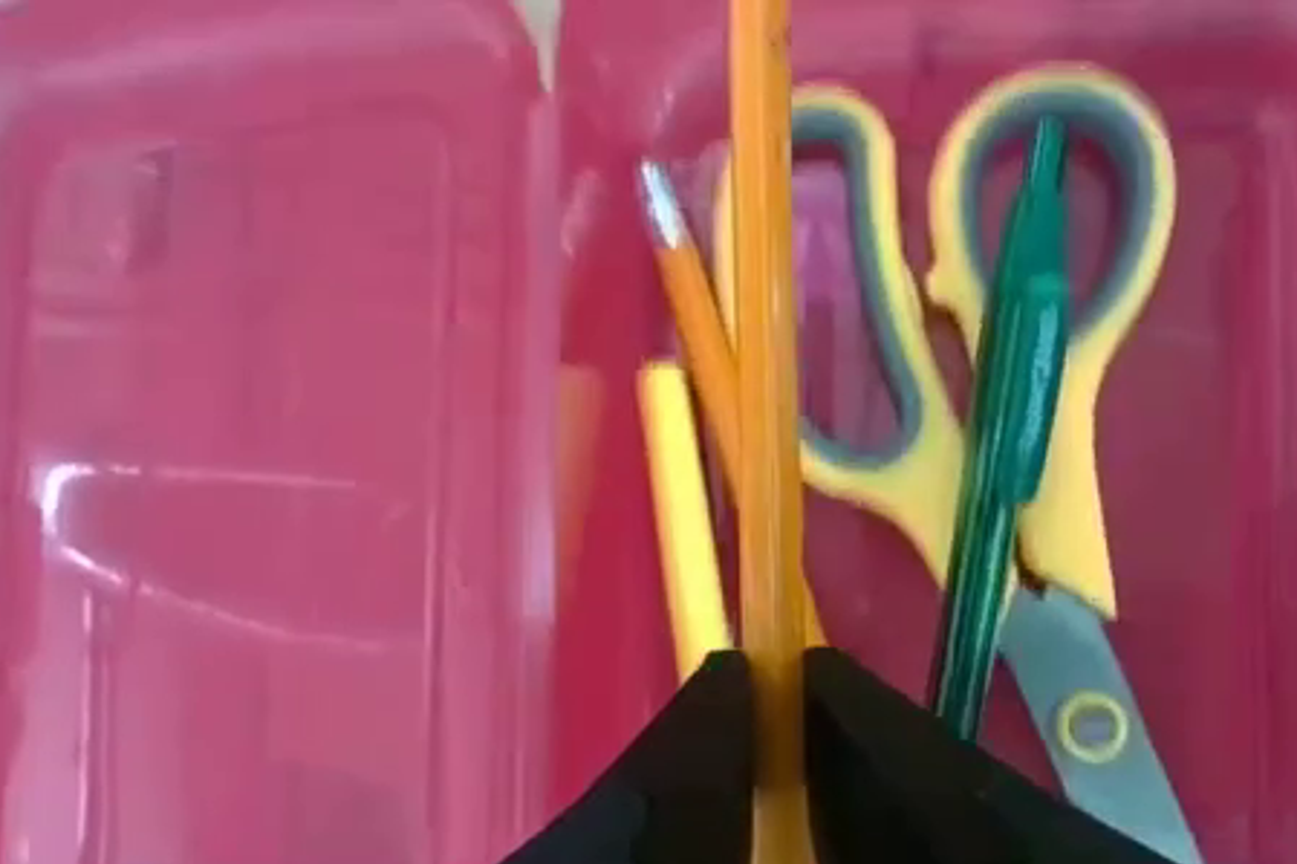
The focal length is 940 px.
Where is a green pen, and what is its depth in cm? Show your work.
Pixel: (1026, 322)
Opposite edges: (969, 422), (1046, 436)
Size in pixels = sqrt((1046 - 969)^2 + (436 - 422)^2) = 78 px
Real size ≈ 1.2 cm
Depth = focal length * real size / size in pixels = 940 * 1.2 / 78 = 14.5 cm
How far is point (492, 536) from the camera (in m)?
0.175
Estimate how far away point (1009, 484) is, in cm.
14.9
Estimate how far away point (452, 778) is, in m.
0.175
